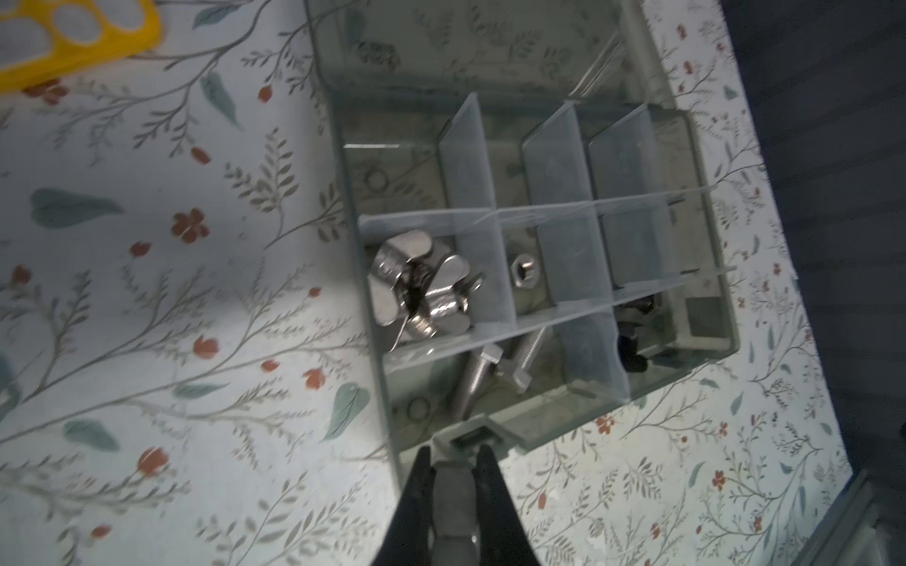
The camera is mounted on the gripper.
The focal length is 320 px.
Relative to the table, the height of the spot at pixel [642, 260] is 0.031 m.
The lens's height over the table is 0.205 m.
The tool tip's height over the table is 0.113 m.
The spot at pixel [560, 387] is 0.000 m above the table.
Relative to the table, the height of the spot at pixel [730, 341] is 0.044 m.
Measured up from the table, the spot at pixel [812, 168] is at 0.025 m.
